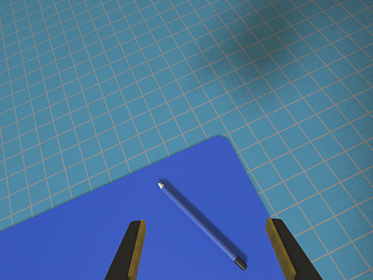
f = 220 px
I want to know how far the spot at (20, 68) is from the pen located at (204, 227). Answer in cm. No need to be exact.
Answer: Measured in 3D, the distance from the spot at (20, 68) to the pen located at (204, 227) is 40 cm.
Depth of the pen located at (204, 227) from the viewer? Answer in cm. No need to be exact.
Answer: The camera sees the pen located at (204, 227) at a depth of 25 cm.
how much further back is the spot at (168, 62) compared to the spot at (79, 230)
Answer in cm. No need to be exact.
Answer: The front-to-back separation from the spot at (79, 230) back to the spot at (168, 62) is 7 cm.
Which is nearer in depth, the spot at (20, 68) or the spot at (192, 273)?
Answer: Looking at the spot at (20, 68) and the spot at (192, 273), the camera sits closer to the spot at (192, 273).
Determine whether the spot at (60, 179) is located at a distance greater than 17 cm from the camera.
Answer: yes
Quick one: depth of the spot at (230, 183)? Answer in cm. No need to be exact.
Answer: The estimated depth of the spot at (230, 183) from the camera is 27 cm.
